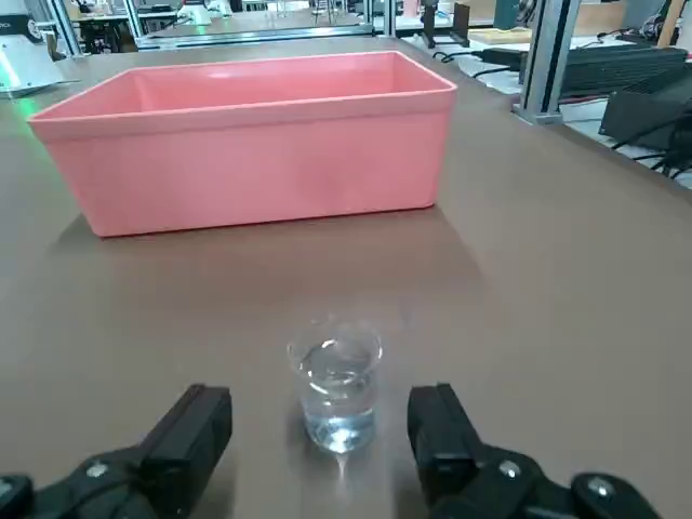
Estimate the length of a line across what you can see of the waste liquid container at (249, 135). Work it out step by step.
Actual span ≈ 30.1 cm
Edge pixels: (53, 159), (448, 122)
Span in the image = √((448 − 53)² + (159 − 122)²) = 397 px
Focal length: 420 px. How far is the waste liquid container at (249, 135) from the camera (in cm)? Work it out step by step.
Depth = focal length × actual span ÷ span in the image = 420 × 30.1 ÷ 397 = 31.8 cm
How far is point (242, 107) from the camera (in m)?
0.30
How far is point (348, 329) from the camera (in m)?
0.25
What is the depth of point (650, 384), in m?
0.21
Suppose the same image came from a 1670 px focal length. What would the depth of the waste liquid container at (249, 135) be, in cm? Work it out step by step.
Depth = focal length × actual span ÷ span in the image = 1670 × 30.1 ÷ 397 = 126.6 cm
